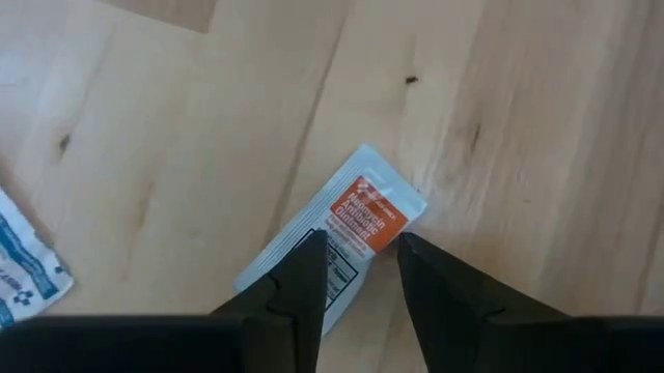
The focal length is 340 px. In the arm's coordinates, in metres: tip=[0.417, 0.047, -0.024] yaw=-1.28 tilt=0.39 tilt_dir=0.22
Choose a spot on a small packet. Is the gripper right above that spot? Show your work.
Small packet: pixel (367, 203)
Spot straight below the gripper: (365, 245)
Gap right in the picture ≈ 0.000 m
Gap up in the picture ≈ 0.014 m
Picture right, in the arm's axes = (cos(yaw), sin(yaw)) = (cos(-1.28), sin(-1.28)) = (0.287, -0.958)
Picture up, in the arm's axes = (-sin(yaw), cos(yaw)) = (0.958, 0.287)
Move = gap right * picture right + gap up * picture up = 0.000 * (0.287, -0.958) + 0.014 * (0.958, 0.287) = (0.013, 0.004) m
Goal = tip + move = (0.417, 0.047) + (0.013, 0.004) = (0.430, 0.051) m
Length of the move = sqrt(0.013^2 + 0.004^2) = 0.014 m
Lined up (within 0.02 m)? 0.014 < 0.02, so yes
